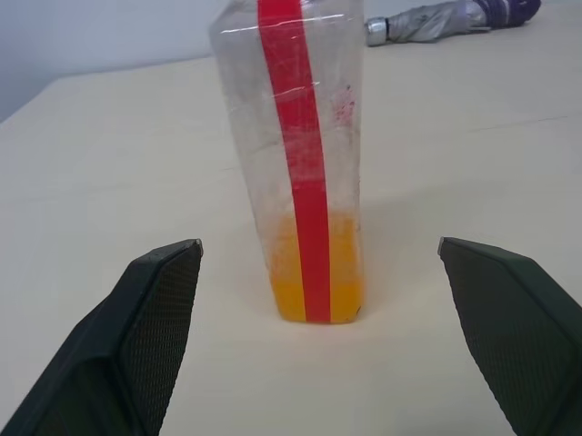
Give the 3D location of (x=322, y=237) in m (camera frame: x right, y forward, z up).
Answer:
(0.012, 0.147, -0.008)

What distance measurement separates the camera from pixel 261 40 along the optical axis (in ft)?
0.355

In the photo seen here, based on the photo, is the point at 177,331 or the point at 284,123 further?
the point at 284,123

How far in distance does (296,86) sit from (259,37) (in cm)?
1.8

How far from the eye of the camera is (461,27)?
50.3cm

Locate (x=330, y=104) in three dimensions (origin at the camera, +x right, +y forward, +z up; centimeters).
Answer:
(1.2, 11.8, 3.7)

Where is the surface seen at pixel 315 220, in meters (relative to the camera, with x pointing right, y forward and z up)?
(0.009, 0.143, -0.001)

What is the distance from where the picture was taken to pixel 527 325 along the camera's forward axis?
2.63 inches

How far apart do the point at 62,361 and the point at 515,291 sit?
0.082m

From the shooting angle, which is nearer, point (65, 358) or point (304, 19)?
point (65, 358)

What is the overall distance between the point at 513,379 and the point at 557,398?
0.43 inches

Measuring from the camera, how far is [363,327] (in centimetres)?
17.2

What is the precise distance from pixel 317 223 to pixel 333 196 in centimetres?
1.3

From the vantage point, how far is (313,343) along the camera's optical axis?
0.169 metres

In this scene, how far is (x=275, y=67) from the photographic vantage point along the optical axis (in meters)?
0.112

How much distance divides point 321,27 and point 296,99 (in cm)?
2.2

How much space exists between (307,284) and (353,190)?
0.050 m

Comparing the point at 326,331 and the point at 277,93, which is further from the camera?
the point at 326,331

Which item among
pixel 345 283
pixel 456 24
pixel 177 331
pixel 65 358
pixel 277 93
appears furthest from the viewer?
pixel 456 24

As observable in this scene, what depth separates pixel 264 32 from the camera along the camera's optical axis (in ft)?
0.351

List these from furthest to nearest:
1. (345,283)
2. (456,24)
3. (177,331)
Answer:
(456,24), (345,283), (177,331)

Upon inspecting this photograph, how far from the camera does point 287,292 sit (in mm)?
167

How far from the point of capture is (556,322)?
0.199 ft
